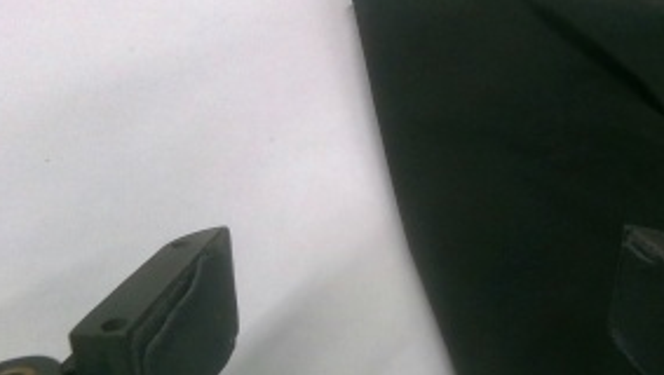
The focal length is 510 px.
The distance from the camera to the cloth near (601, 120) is 8.1 inches.
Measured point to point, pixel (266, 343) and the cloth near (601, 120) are 6.4 inches apart.
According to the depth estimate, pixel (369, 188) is 6.4 inches from the camera.
